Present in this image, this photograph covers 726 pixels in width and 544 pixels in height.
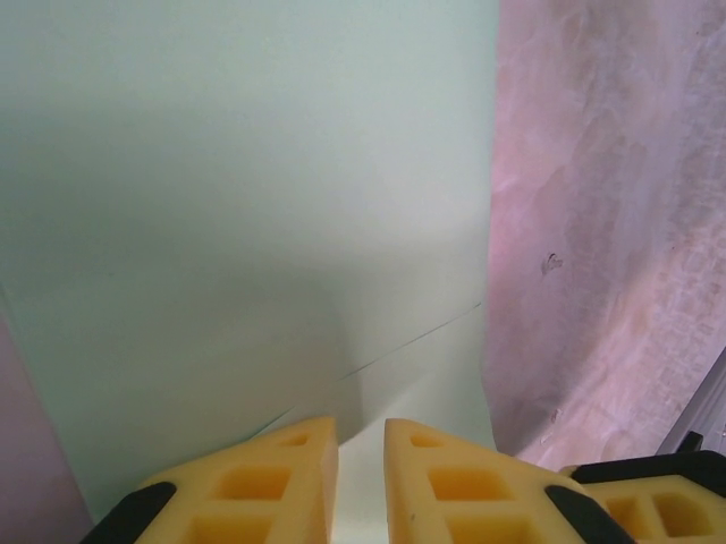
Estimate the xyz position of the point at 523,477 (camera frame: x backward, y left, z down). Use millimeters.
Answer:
(-66, -25, 30)

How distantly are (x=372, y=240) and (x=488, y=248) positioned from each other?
0.043 m

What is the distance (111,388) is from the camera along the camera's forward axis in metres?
0.063

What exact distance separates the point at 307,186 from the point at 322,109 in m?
0.013

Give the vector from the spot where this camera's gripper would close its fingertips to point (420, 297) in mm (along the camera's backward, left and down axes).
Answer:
(-10, -14, -29)

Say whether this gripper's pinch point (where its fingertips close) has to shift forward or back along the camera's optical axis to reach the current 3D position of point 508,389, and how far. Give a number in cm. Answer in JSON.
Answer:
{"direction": "forward", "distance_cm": 5.2}

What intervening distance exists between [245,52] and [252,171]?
0.017m

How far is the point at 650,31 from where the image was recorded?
155 mm

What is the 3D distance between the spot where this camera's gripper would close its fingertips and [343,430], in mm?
4

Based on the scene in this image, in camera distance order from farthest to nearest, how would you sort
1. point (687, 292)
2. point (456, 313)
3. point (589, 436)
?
point (687, 292)
point (589, 436)
point (456, 313)

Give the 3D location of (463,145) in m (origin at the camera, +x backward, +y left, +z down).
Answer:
(-0.101, -0.024, -0.030)

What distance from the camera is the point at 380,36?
0.078 m

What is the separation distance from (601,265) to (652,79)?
7.2cm

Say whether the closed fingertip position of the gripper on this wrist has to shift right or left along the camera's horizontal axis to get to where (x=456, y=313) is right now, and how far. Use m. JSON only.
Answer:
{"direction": "right", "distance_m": 0.025}

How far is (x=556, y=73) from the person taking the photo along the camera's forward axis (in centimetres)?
12.1

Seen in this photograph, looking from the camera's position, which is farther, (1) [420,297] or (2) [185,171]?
(1) [420,297]

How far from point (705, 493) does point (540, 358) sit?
2.50 inches

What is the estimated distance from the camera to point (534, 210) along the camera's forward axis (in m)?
0.130

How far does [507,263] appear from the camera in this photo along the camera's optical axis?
12.7 cm

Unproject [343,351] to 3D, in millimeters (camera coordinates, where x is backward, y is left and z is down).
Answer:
(-91, 3, 15)

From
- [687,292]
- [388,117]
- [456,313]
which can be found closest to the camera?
[388,117]

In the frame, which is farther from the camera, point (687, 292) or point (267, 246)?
point (687, 292)

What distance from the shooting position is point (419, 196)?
3.74 inches

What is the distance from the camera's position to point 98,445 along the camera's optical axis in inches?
2.49

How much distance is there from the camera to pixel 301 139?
73mm

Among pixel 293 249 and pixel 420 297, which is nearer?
pixel 293 249

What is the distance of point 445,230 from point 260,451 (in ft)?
0.202
